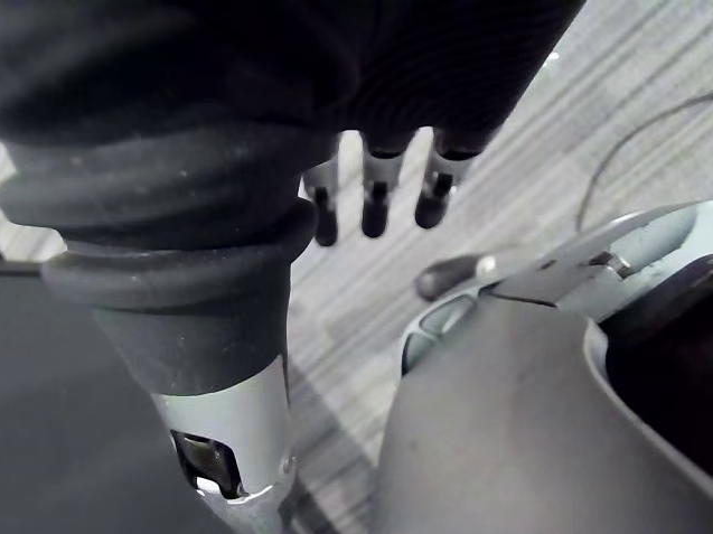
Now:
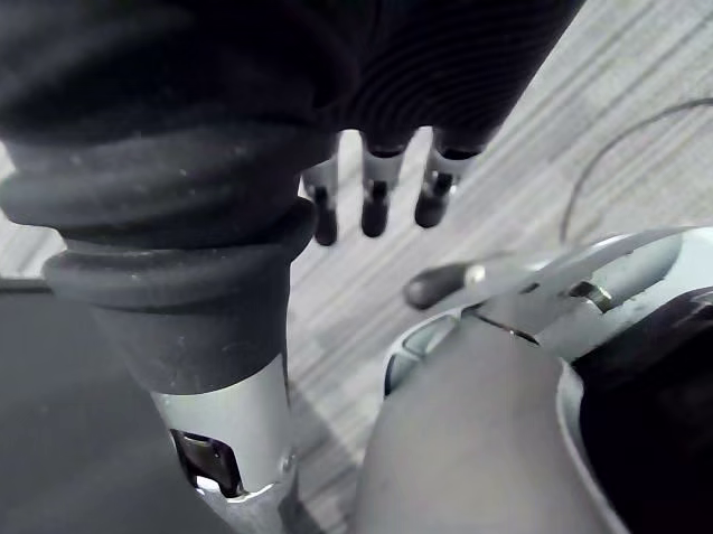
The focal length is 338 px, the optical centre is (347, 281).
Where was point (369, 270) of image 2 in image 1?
[380, 261]
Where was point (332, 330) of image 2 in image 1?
[342, 322]
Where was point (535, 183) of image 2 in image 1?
[551, 174]
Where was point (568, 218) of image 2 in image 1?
[584, 210]
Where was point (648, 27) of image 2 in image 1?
[669, 17]
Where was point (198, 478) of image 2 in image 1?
on the gripper
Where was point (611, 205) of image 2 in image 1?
[629, 198]
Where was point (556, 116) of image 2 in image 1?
[574, 107]
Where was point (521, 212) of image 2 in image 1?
[535, 204]
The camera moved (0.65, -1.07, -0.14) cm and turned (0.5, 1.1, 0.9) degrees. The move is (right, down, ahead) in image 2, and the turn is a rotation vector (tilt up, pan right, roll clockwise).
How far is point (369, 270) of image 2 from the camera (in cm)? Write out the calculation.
Match in image 1: (380, 261)
Lens distortion: small
With the camera's turn undone = (380, 261) rotated by (-0.5, -1.1, -0.9) degrees = (373, 264)
Disparity in y = 264 − 270 = -6 px, too small to triangulate
Estimated depth ≈ 59.8 cm
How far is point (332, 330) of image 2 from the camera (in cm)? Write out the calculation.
Match in image 1: (342, 322)
Lens distortion: small
With the camera's turn undone = (342, 322) rotated by (-0.5, -1.1, -0.9) degrees = (336, 325)
Disparity in y = 325 − 330 = -5 px, too small to triangulate
Estimated depth ≈ 62.2 cm
